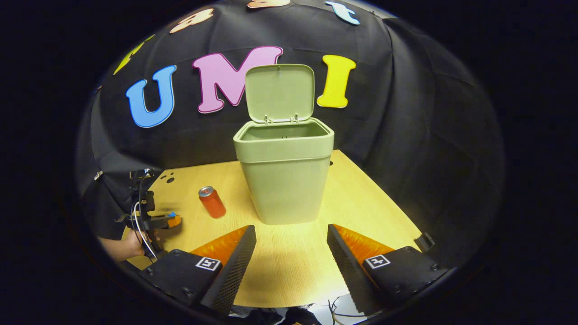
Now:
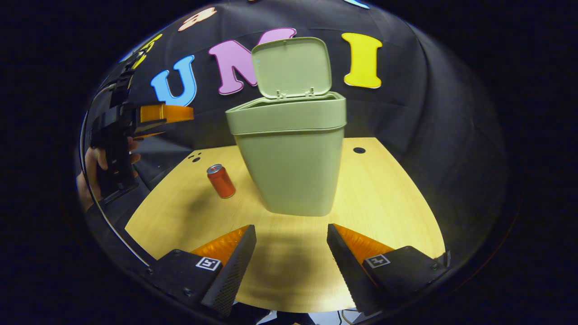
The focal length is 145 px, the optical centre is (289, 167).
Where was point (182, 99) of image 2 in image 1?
[157, 115]
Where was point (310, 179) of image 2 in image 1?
[308, 193]
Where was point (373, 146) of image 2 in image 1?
[338, 157]
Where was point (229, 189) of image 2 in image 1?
[220, 209]
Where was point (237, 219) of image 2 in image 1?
hidden
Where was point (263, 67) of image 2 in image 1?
[254, 92]
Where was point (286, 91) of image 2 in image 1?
[273, 116]
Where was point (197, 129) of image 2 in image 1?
[170, 148]
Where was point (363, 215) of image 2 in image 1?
[345, 215]
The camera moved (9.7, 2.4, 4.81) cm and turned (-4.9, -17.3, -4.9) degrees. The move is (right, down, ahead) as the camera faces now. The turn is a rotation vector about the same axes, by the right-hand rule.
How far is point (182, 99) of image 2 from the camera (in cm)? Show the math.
In image 1: (157, 115)
Lens distortion: too large to triangulate
Depth ≈ 49.0 cm
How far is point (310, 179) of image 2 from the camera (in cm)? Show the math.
In image 1: (308, 193)
Lens distortion: small
With the camera's turn undone = (308, 193) rotated by (4.9, 17.3, 4.9) degrees = (353, 186)
Parallax in x = 353 - 310 = 43 px
Pixels from centre = 353 - 289 = 64 px
Depth = (focal length × move right - pixels from centre × move ahead) / parallax = (145 × 9.7 - 64 × 4.81) / 43 = (1406.5 - 307.84) / 43 = 1098.66 / 43 = 25.6 cm
